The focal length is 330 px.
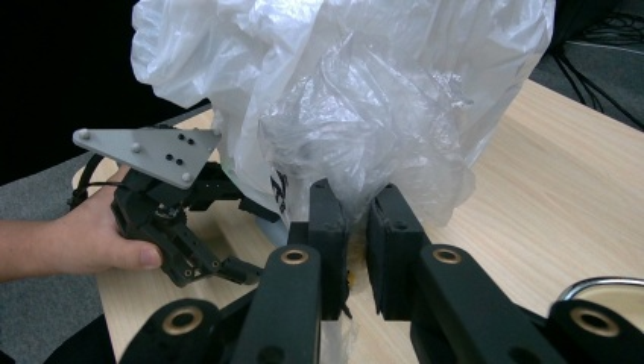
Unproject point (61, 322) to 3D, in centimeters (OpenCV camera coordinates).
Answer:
(-84.6, 45.9, 106.6)

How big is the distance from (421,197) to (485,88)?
11.3 cm

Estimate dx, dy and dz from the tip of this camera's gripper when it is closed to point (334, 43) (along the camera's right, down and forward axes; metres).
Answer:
(-0.004, -0.060, 0.015)

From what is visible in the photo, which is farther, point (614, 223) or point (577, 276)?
point (614, 223)

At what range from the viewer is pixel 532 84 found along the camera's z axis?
0.470 m

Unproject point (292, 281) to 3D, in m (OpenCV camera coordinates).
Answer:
(-0.006, 0.019, 0.063)

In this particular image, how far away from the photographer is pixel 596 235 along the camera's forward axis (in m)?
0.316

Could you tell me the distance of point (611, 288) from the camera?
0.930 ft

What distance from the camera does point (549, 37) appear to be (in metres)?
0.194

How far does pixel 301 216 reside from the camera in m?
0.121

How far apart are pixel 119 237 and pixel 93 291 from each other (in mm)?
1121

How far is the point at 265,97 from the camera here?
15.6 cm

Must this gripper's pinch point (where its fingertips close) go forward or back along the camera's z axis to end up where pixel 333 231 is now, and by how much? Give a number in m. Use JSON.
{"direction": "back", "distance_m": 0.035}

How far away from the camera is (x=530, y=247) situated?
313 millimetres

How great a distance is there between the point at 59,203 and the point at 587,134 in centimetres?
163.6

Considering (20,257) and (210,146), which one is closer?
(210,146)

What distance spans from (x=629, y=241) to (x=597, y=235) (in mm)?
26

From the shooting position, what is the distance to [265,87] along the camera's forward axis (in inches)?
6.00

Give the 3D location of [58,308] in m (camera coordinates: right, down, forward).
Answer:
(-0.877, 0.425, 1.092)

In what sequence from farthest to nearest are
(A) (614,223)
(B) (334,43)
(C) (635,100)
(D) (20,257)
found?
(C) (635,100) → (A) (614,223) → (D) (20,257) → (B) (334,43)

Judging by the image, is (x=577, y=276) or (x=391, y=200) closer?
(x=391, y=200)

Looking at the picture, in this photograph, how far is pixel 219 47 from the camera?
17.3cm

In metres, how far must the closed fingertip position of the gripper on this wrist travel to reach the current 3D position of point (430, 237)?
0.241

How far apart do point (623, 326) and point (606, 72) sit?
76.10 inches

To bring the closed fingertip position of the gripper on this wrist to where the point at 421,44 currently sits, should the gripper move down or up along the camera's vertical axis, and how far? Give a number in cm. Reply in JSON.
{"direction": "up", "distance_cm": 6.4}

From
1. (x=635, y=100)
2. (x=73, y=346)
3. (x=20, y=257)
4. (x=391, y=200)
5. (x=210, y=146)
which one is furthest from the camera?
(x=635, y=100)

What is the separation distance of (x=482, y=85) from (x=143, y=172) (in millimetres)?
216
